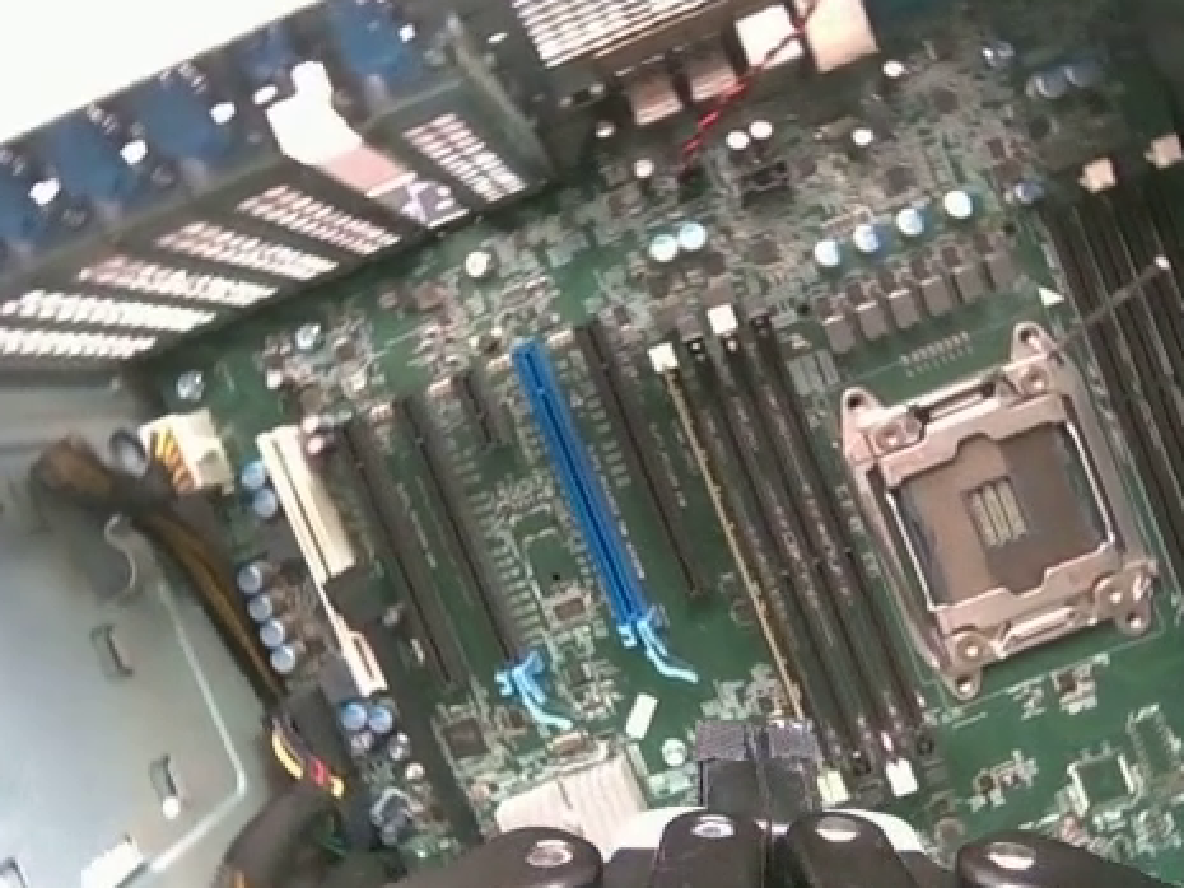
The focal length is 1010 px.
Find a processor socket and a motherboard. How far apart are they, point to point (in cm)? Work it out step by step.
Processor socket: pixel (989, 484), depth ≈ 31.4 cm
Motherboard: pixel (854, 416), depth ≈ 31.4 cm
Gap in the image plane ≈ 4.7 cm
Depth gap = 31.4 - 31.4 = 0.0 cm
Distance = √(gap in the image plane² + depth gap²) = √(4.7² + 0.0²) = 4.7 cm
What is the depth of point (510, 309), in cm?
31.8
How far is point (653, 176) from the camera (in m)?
0.31
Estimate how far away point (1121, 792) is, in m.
0.32
